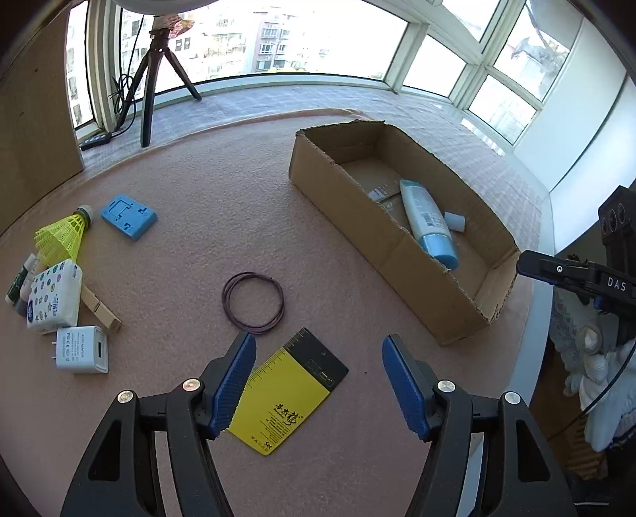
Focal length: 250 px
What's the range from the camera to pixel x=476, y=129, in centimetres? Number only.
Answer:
83.8
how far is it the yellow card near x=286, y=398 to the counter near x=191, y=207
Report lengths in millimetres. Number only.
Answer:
201
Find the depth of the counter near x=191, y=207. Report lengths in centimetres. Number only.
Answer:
22.1
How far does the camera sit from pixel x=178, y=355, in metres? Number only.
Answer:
0.152
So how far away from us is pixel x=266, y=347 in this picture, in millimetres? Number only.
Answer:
173
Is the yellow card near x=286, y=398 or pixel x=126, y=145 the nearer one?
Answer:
yellow card near x=286, y=398
